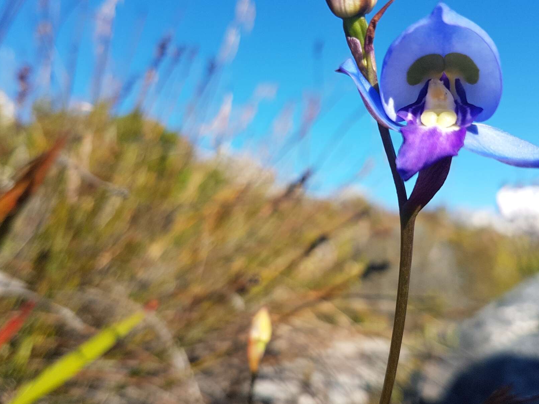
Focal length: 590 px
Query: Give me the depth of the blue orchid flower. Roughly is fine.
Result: 0.09 m.
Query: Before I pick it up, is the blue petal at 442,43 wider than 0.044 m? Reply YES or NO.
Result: NO.
